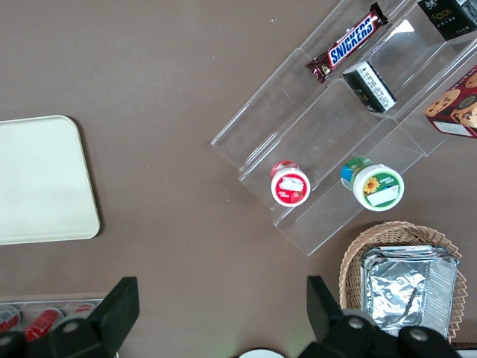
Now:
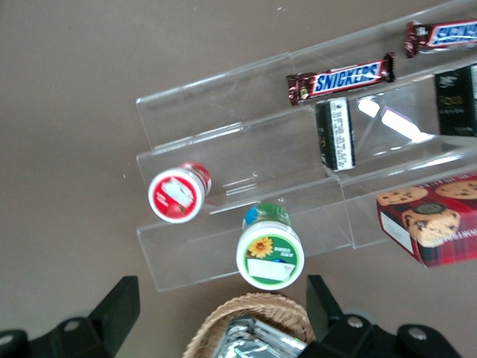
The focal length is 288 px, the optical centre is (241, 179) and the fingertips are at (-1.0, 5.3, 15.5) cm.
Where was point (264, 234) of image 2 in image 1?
[368, 176]
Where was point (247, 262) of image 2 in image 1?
[367, 198]
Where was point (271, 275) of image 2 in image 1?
[387, 198]
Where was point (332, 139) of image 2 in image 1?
[370, 92]
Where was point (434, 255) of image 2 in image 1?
out of view
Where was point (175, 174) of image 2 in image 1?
[283, 174]
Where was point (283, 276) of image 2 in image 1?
[394, 195]
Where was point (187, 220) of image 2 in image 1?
[306, 198]
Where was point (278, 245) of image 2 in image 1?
[381, 178]
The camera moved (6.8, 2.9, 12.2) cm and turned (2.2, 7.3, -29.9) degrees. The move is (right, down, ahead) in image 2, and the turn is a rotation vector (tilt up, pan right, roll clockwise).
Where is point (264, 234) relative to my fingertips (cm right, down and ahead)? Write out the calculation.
In image 1: (368, 176)
Lens distortion: small
With the camera's turn undone = (368, 176) rotated by (-2.2, -7.3, 29.9) degrees = (311, 239)
Shift in x = 311 - 264 = 47 px
Pixels from centre = 311 - 241 = 70 px
Depth = (focal length × move right - pixels from centre × move ahead) / shift = (288 × 6.8 - 70 × 12.2) / 47 = (1958.4 - 854) / 47 = 1104.4 / 47 = 23.5 cm
Right of the camera = (x - centre x) × depth / focal length = (264 - 241) × 23.5 / 288 = 1.9 cm
Down from the camera = (y - centre y) × depth / focal length = (234 - 179) × 23.5 / 288 = 4.5 cm
From the fingertips = (right, down, depth) - fingertips = (1.9, 4.5, 23.5) - (-1.0, 5.3, 15.5) = (2.9, -0.8, 8.0) cm
Would the fingertips close on that exact spot? no
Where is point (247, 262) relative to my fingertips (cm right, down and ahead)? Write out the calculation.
In image 1: (367, 198)
Lens distortion: small
With the camera's turn undone = (367, 198) rotated by (-2.2, -7.3, 29.9) degrees = (300, 257)
Shift in x = 300 - 247 = 53 px
Pixels from centre = 300 - 241 = 59 px
Depth = (focal length × move right - pixels from centre × move ahead) / shift = (288 × 6.8 - 59 × 12.2) / 53 = (1958.4 - 719.8) / 53 = 1238.6 / 53 = 23.4 cm
Right of the camera = (x - centre x) × depth / focal length = (247 - 241) × 23.4 / 288 = 0.5 cm
Down from the camera = (y - centre y) × depth / focal length = (262 - 179) × 23.4 / 288 = 6.7 cm
From the fingertips = (right, down, depth) - fingertips = (0.5, 6.7, 23.4) - (-1.0, 5.3, 15.5) = (1.5, 1.4, 7.9) cm
Would the fingertips close on that exact spot? no
